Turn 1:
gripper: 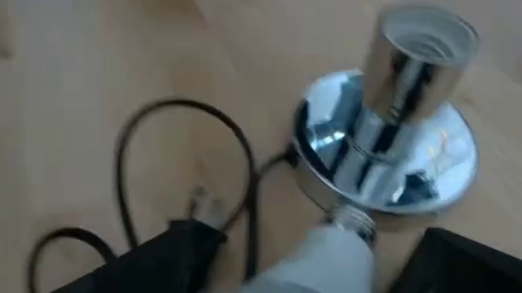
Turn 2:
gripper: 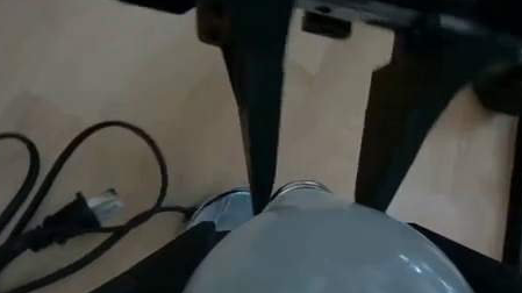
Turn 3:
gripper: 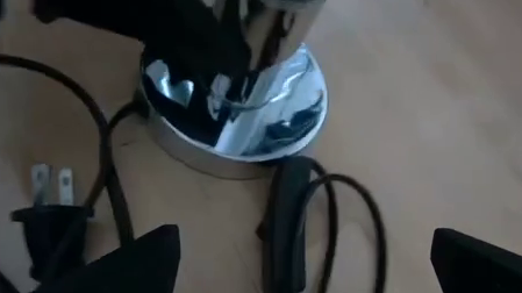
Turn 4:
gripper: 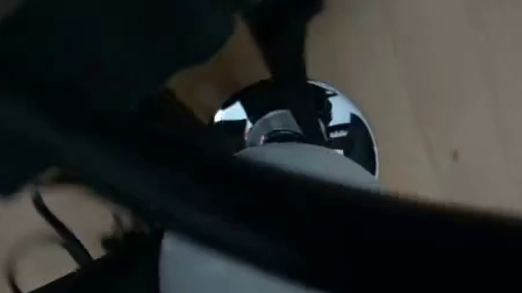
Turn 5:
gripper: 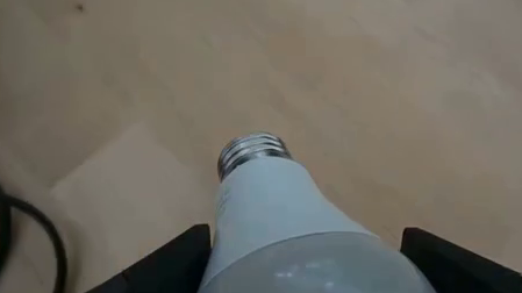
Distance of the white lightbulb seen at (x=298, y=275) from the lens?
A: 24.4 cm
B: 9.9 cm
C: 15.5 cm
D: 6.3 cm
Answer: D
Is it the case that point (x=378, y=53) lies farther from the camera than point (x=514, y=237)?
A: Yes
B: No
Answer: A
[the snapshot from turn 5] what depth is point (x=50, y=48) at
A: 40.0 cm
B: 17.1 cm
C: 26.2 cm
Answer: B
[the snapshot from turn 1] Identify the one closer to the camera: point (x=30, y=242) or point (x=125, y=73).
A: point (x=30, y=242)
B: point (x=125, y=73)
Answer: A
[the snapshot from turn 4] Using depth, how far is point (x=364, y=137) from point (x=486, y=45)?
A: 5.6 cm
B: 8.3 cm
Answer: B
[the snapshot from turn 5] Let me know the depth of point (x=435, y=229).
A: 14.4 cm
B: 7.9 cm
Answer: A
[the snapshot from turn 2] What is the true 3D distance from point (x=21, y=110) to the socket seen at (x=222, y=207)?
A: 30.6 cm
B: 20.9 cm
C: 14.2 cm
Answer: C
